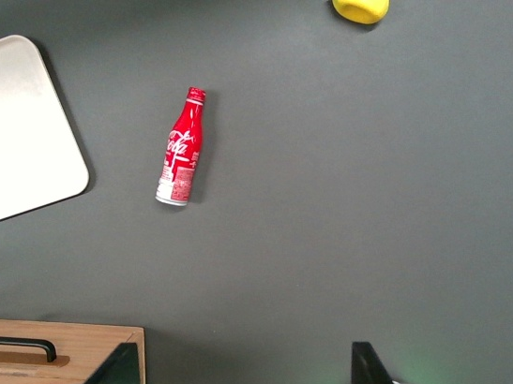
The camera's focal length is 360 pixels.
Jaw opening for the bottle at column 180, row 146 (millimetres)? 52
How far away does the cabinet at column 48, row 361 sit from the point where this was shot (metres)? 0.552
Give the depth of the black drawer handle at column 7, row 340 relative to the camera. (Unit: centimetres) 55.9
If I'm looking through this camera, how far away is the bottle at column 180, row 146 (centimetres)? 58.1
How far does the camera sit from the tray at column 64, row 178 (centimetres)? 62.9
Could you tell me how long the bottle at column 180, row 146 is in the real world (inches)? 7.6
